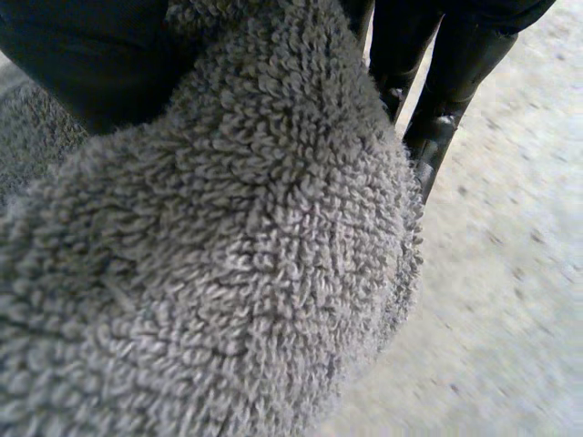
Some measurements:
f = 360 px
What depth does the camera see the surface at (543, 394) at? Tell me briefly. Answer: About 41.0 cm from the camera.
Between the surface at (492, 201) and the surface at (412, 404), which is further from where the shot was taken? Tell me briefly. Answer: the surface at (492, 201)
Estimate the camera's range to the surface at (504, 208). Tell me briefly. Answer: I'd estimate 47.0 cm.
For the log: distance between the surface at (543, 394) and the surface at (553, 244)? Tell me briefly. Answer: The distance is about 18.2 cm.
Depth-wise, the surface at (553, 244) or the surface at (540, 66): which comes first? Tell me briefly. Answer: The surface at (553, 244), I think.
